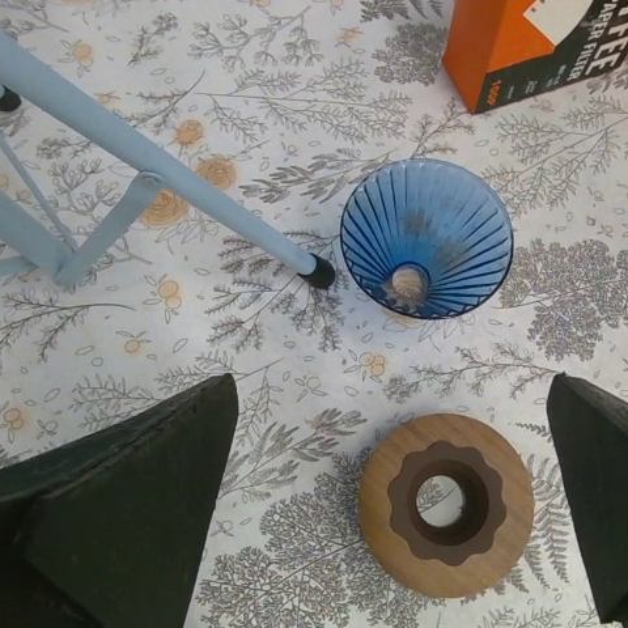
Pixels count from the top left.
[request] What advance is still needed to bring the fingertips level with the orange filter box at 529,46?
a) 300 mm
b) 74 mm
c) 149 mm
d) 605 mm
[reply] a) 300 mm
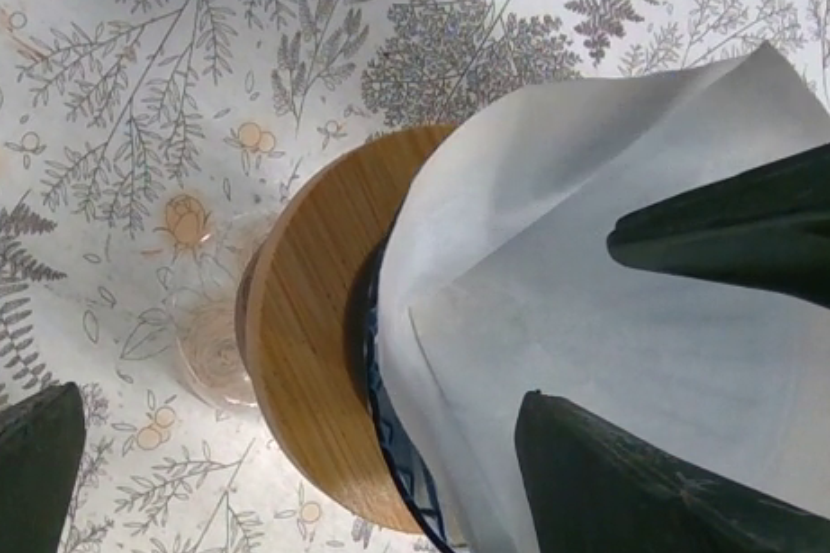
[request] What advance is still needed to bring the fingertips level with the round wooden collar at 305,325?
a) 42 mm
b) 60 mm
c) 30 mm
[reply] c) 30 mm
